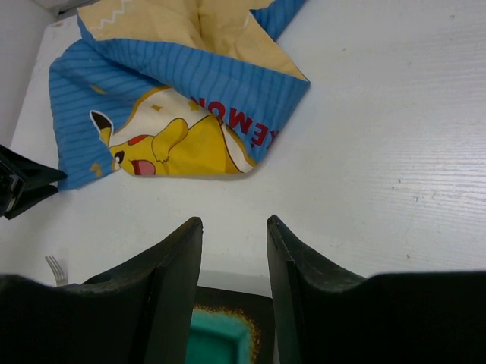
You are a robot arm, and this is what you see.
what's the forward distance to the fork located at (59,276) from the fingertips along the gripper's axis Along the gripper's pointing direction, the fork located at (59,276) lies ahead of the fingertips by 9.2 cm.
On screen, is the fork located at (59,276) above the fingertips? No.
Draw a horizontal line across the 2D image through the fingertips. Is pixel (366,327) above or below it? In the 2D image, pixel (366,327) is below the fingertips.
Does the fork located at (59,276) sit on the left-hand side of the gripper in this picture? yes
